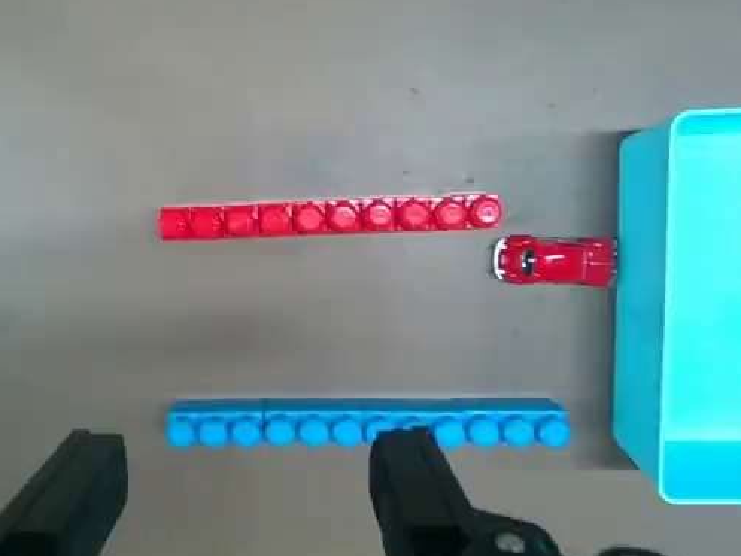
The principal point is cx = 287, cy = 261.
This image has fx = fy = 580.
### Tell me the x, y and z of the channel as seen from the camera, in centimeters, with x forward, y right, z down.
(57.7, 4.1, 6.2)

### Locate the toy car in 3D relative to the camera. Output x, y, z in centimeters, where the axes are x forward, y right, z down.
(53.2, 24.8, 0.2)

